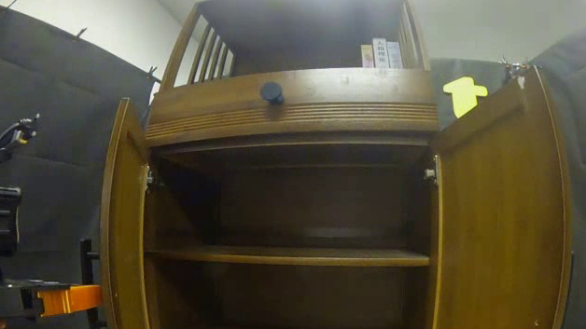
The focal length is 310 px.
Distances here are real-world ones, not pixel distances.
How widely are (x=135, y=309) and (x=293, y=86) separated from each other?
0.534 metres

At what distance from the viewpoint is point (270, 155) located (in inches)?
24.53

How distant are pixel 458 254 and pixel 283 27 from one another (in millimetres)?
911

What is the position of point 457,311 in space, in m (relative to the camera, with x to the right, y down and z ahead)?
(0.236, 0.228, 0.328)

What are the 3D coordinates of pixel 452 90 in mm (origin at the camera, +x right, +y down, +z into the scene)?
(763, -466, 1319)

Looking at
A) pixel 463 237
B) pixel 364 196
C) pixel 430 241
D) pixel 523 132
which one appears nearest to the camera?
pixel 523 132

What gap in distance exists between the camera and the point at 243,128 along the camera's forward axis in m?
0.539

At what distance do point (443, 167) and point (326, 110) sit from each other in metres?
0.229

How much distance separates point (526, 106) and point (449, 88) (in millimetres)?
1294

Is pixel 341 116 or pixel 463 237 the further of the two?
pixel 341 116

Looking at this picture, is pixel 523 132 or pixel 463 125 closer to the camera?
pixel 523 132

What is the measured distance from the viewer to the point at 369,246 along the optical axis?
0.769m

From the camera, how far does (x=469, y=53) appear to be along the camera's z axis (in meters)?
1.352

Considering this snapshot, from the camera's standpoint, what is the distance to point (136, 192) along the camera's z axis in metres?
0.481

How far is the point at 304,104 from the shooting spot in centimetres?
53.6

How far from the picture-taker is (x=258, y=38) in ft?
3.210

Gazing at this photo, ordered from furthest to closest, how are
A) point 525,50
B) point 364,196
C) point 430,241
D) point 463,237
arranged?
point 525,50
point 364,196
point 430,241
point 463,237

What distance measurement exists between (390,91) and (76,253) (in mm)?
1296

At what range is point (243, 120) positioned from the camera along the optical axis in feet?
1.784

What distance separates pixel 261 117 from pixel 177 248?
0.383 meters

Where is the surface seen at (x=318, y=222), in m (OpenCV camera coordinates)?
(0.072, 0.184, 0.824)

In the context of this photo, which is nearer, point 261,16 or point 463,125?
point 463,125

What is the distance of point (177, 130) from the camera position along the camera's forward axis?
55.4 centimetres
